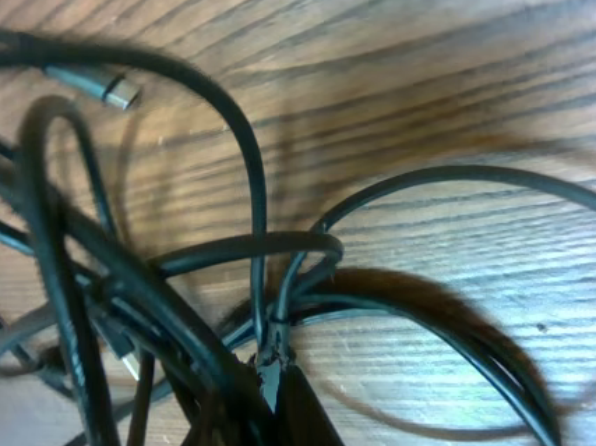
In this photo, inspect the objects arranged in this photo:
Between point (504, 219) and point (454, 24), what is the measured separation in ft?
0.167

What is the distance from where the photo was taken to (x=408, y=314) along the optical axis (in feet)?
0.441

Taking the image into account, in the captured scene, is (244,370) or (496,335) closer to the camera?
(244,370)

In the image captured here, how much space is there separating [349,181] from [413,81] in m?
0.032

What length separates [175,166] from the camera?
5.80 inches

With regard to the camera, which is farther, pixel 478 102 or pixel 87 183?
pixel 87 183

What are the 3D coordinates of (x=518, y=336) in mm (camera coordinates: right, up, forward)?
(62, -32, 131)

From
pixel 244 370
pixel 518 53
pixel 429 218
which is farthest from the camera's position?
pixel 429 218

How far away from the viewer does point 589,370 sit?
12.8cm

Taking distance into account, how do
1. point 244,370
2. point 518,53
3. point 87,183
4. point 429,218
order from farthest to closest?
point 87,183 → point 429,218 → point 518,53 → point 244,370

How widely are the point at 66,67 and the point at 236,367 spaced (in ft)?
0.385

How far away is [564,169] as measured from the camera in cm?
11.3

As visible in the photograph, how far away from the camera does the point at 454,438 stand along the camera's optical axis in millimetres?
150

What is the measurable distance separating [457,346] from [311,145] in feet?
0.234

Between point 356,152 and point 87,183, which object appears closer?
point 356,152

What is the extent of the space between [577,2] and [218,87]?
0.090 m

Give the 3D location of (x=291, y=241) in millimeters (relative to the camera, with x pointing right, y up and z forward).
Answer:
(-2, -4, 106)

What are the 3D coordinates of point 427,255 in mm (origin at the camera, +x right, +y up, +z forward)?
(37, -9, 131)

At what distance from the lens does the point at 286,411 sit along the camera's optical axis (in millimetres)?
70

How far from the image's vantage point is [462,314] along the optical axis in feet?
0.440

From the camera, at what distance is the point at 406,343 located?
0.143 m

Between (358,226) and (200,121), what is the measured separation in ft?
0.190

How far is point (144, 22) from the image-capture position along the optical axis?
0.133 m
